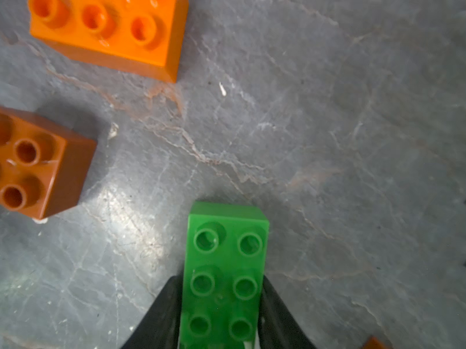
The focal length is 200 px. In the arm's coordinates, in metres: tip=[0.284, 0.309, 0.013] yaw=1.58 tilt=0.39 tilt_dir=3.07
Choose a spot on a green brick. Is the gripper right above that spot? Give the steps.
Green brick: pixel (227, 242)
Where the gripper would land: (218, 285)
Offset right in the image ≈ 0.003 m
Offset up in the image ≈ 0.027 m
Image right, in the arm's axes = (cos(yaw), sin(yaw)) = (cos(1.58), sin(1.58)) = (-0.009, 1.000)
Image up, in the arm's axes = (-sin(yaw), cos(yaw)) = (-1.000, -0.009)
Move = offset right × image right + offset up × image up = 0.003 × (-0.009, 1.000) + 0.027 × (-1.000, -0.009) = (-0.027, 0.003) m
Goal = tip + move = (0.284, 0.309) + (-0.027, 0.003) = (0.257, 0.312) m
Distance to move = √((-0.027)² + 0.003²) = 0.027 m
Lined up (within 0.02 m)? 0.027 ≥ 0.02, so no
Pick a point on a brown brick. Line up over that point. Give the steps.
Brown brick: pixel (25, 162)
Where the gripper would land: (218, 285)
Offset right in the image ≈ -0.068 m
Offset up in the image ≈ 0.056 m
Image right, in the arm's axes = (cos(yaw), sin(yaw)) = (cos(1.58), sin(1.58)) = (-0.009, 1.000)
Image up, in the arm's axes = (-sin(yaw), cos(yaw)) = (-1.000, -0.009)
Move = offset right × image right + offset up × image up = -0.068 × (-0.009, 1.000) + 0.056 × (-1.000, -0.009) = (-0.055, -0.069) m
Goal = tip + move = (0.284, 0.309) + (-0.055, -0.069) = (0.229, 0.240) m
Distance to move = √((-0.055)² + (-0.069)²) = 0.088 m
Lined up to begin with (within 0.02 m)? 0.088 ≥ 0.02, so no
